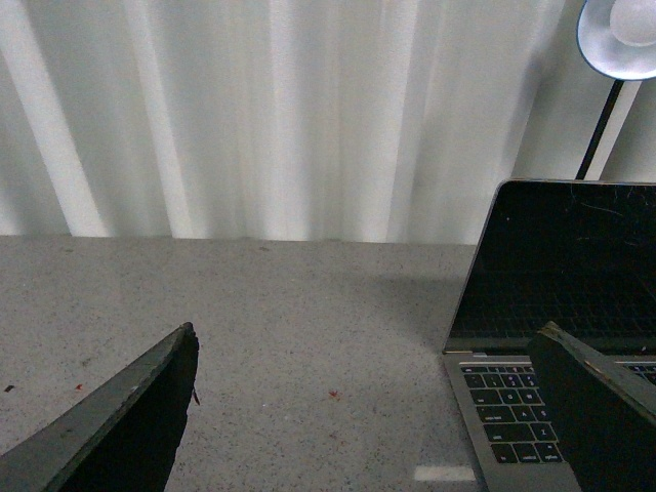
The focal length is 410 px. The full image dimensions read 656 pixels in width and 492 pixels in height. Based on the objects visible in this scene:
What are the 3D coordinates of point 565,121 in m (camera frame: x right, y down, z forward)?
(0.320, -0.176, 0.547)

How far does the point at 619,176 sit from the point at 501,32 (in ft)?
0.928

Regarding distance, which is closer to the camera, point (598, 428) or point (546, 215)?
point (598, 428)

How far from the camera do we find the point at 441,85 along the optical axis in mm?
524

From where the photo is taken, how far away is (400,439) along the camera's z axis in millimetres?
351

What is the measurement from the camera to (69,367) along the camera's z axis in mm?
403

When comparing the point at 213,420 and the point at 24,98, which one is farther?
the point at 24,98

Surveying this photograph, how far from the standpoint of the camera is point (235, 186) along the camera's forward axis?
0.597 metres

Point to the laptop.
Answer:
[548,309]

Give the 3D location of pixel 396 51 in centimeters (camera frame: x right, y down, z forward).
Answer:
(8.1, -23.8, 48.4)

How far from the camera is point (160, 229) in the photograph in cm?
63.1

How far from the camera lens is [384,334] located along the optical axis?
0.462 meters

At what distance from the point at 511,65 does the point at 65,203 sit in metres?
0.633

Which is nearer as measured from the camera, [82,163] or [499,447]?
[499,447]

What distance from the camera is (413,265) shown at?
583 mm

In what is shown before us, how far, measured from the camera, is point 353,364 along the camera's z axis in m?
0.422

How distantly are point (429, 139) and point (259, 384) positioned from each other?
38.9 centimetres

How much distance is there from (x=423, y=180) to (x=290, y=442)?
40.3 cm
